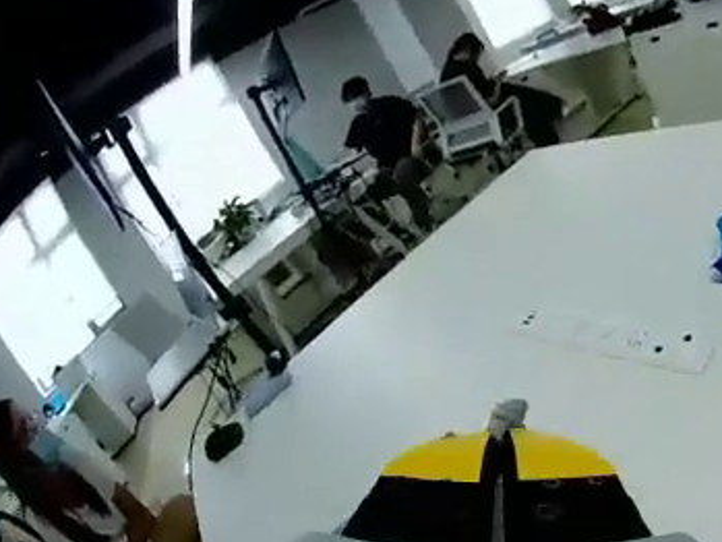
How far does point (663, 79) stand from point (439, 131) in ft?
5.338

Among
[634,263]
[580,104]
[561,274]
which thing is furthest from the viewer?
[580,104]

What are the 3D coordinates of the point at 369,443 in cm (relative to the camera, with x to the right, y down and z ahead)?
(0.0, 22.6, 54.7)

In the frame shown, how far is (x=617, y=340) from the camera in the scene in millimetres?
413

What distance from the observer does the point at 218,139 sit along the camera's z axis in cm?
432.7

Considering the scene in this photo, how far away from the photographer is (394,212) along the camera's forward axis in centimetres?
273.5

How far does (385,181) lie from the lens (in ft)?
8.853

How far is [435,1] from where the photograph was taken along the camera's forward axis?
389.2cm

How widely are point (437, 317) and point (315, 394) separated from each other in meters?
0.252

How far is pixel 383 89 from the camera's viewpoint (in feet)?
15.181

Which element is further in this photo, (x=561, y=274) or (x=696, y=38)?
(x=696, y=38)

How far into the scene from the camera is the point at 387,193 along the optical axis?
8.913 ft

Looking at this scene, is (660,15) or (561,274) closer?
(561,274)

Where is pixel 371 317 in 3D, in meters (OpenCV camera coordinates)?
(0.019, 0.091, 0.866)

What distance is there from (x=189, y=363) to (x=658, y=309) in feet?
3.077

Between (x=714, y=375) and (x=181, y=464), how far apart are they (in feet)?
10.151

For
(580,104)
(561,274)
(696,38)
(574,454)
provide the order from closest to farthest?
(574,454)
(561,274)
(696,38)
(580,104)

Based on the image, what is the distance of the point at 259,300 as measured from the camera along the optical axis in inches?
90.49

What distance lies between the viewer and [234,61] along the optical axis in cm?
429.1

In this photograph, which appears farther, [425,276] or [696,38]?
[696,38]

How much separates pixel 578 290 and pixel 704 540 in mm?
383

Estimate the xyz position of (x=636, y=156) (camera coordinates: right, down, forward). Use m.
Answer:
(0.540, -0.230, 0.723)

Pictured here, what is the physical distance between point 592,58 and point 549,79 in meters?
0.474
